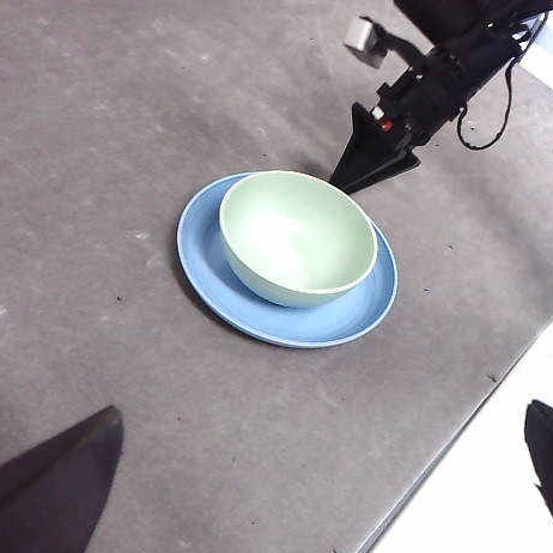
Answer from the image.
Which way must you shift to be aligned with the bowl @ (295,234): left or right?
left

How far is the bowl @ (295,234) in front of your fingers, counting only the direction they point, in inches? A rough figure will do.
16 in

